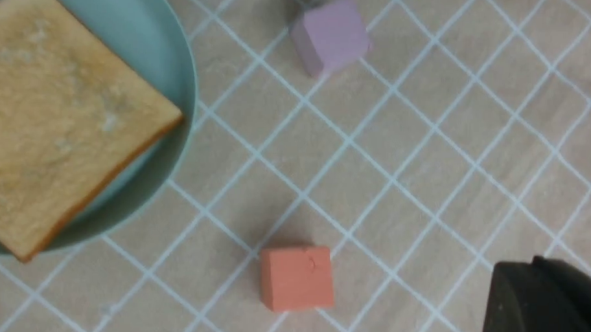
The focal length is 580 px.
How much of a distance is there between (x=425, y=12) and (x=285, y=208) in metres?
0.169

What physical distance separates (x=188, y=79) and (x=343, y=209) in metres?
0.128

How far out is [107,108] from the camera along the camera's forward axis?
0.327 m

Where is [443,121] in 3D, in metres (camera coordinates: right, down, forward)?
(0.102, -0.030, 0.402)

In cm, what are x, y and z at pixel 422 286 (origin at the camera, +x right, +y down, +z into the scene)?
(8.4, 8.0, 38.6)

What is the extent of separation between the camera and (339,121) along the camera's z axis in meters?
0.384

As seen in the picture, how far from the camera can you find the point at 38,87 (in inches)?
12.53

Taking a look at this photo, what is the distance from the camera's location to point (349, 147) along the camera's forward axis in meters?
0.384

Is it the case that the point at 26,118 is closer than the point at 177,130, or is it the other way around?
the point at 26,118

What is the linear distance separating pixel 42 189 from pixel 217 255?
0.350 ft

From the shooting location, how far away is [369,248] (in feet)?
1.249

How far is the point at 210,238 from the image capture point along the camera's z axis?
1.176ft

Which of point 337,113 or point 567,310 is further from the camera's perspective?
point 337,113

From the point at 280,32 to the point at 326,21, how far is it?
0.132 ft

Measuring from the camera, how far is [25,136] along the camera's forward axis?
311 millimetres

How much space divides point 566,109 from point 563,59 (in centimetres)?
3.7

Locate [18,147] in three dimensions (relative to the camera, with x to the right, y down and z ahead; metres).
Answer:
(-0.145, -0.010, 0.309)

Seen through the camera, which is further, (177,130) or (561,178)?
(561,178)

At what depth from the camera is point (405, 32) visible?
401 millimetres

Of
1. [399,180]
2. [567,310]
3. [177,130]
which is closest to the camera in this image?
[567,310]

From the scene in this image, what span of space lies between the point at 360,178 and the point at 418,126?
0.056 metres

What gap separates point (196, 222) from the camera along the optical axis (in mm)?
357

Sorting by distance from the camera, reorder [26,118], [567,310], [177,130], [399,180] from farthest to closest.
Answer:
1. [399,180]
2. [177,130]
3. [26,118]
4. [567,310]
